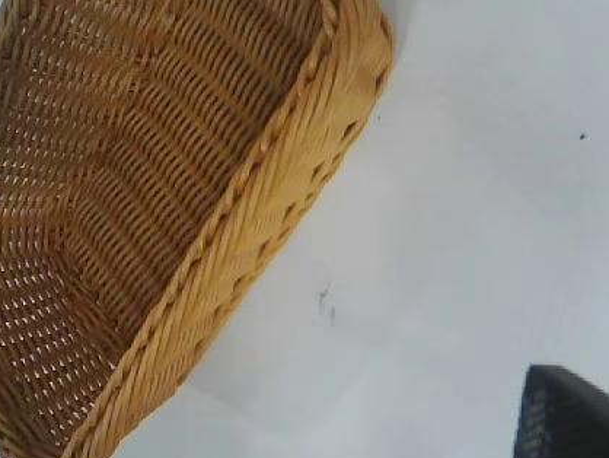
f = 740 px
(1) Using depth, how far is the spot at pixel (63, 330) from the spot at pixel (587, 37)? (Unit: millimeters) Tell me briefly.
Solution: Straight-line distance, the spot at pixel (63, 330) to the spot at pixel (587, 37): 301 mm.
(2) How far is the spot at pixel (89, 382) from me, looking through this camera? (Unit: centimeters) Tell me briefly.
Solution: From the viewpoint of this photo, the spot at pixel (89, 382) is 39.8 cm away.
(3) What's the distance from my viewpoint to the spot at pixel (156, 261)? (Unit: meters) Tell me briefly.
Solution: The spot at pixel (156, 261) appears at a camera distance of 0.399 m.
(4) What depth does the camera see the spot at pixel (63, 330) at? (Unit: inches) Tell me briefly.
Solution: From the lens, the spot at pixel (63, 330) is about 16.3 in away.
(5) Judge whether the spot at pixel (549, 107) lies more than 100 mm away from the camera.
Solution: Yes.
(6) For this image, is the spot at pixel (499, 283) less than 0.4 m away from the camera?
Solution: Yes.
